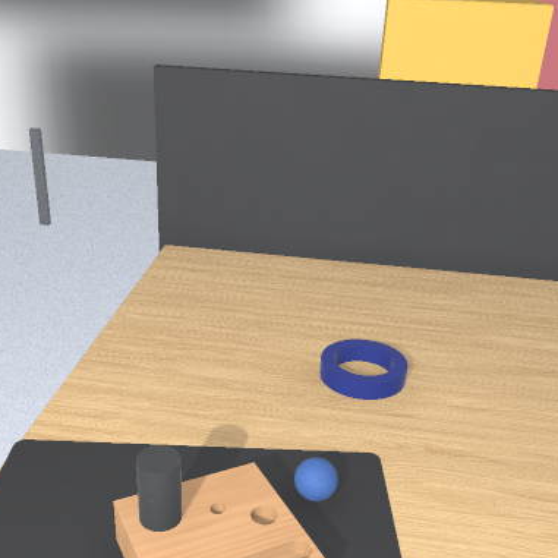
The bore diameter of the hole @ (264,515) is 0.024 metres.
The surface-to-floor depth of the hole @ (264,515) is 0.013 metres.
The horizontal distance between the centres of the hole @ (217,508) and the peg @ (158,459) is 0.050 metres.
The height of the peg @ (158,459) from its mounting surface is 0.062 metres.
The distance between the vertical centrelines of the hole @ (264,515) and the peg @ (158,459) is 0.090 metres.
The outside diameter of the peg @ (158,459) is 0.037 metres.
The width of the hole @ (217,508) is 0.014 metres.
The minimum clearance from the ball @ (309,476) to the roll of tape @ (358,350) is 0.171 metres.
